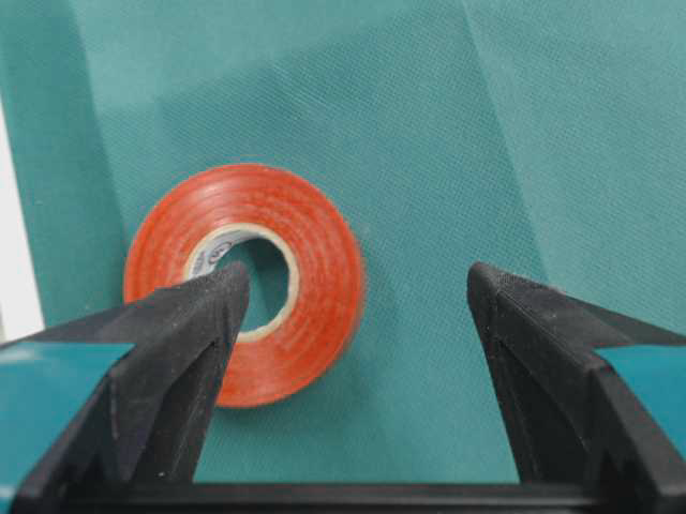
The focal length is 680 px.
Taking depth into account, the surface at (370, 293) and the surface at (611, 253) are 8 cm apart.
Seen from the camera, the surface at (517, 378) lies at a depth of 13 cm.
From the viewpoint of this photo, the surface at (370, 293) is 22 cm away.
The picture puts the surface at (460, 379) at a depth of 21 cm.
